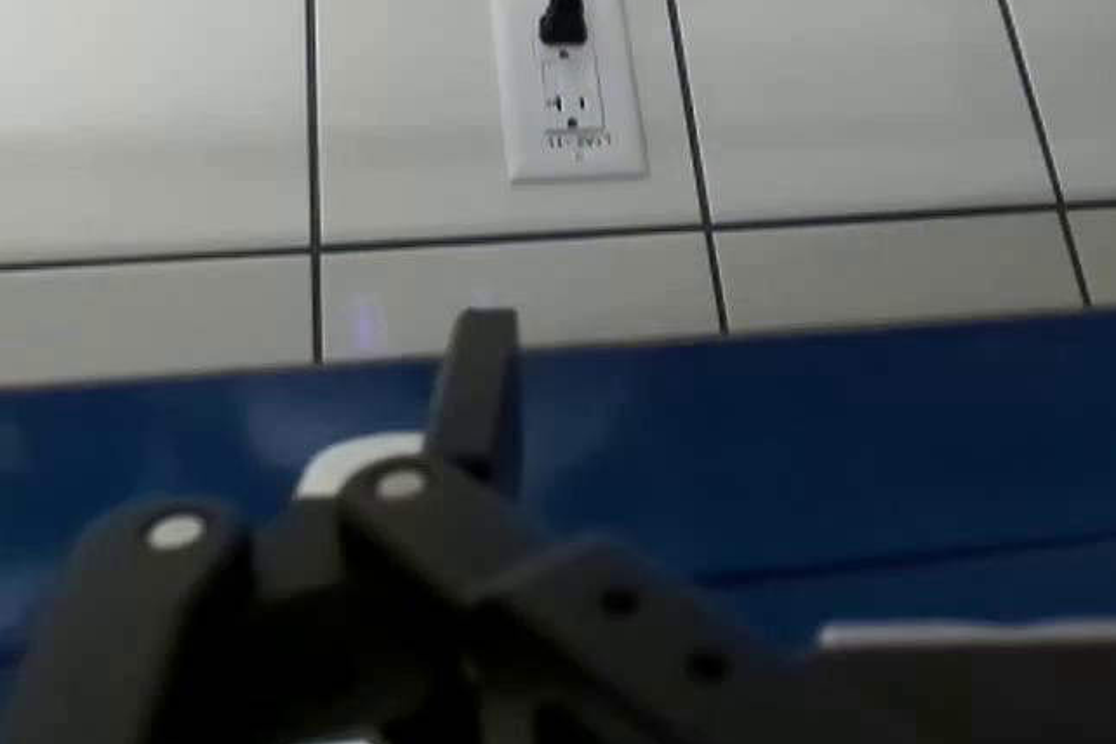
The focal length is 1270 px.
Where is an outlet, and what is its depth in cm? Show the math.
Pixel: (567, 80)
Opposite edges: (502, 89), (633, 75)
Span in pixels = sqrt((633 - 502)^2 + (89 - 75)^2) = 132 px
Actual span ≈ 7.2 cm
Depth = focal length * actual span / span in pixels = 1270 * 7.2 / 132 = 69.3 cm
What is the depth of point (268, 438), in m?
0.260
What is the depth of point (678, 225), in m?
0.662
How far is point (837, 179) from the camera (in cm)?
69.0
